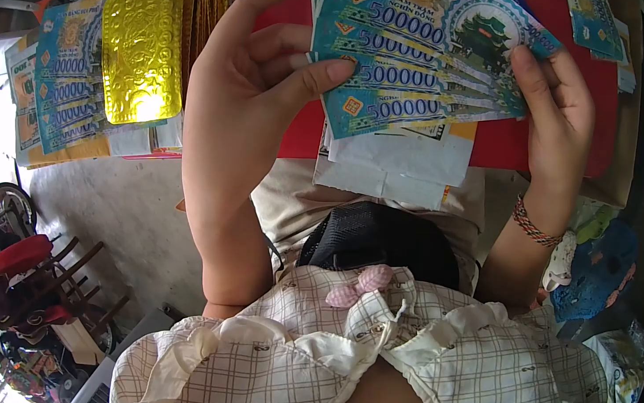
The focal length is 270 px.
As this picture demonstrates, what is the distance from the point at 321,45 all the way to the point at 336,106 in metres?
0.042

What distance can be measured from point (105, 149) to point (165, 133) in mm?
58

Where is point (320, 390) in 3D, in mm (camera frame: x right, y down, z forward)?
(-1, 125, 148)

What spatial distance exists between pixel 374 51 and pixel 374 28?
0.047 ft

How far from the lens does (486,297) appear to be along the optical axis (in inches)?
11.75

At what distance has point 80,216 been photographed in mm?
1169

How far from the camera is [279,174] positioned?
0.403 meters

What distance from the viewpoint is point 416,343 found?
0.156 meters

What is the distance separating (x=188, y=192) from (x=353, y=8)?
0.460 ft

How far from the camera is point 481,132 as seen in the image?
20.1 centimetres

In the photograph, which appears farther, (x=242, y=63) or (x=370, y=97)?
(x=370, y=97)

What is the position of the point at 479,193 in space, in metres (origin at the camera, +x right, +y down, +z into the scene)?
(0.256, -0.013, 0.388)

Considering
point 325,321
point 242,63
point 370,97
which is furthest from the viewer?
point 325,321

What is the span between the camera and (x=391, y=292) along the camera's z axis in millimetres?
222

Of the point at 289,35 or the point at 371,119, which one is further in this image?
the point at 371,119

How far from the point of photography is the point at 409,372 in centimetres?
15.7

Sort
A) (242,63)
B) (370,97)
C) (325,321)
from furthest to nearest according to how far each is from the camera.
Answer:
(325,321), (370,97), (242,63)

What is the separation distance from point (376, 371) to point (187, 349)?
0.450ft

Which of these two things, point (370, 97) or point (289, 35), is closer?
point (289, 35)

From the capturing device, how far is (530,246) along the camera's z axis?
0.672 ft

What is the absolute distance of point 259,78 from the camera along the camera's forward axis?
0.146 meters

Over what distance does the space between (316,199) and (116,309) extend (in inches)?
67.71

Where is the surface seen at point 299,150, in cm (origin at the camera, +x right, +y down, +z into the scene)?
(-2.0, -4.5, 24.1)
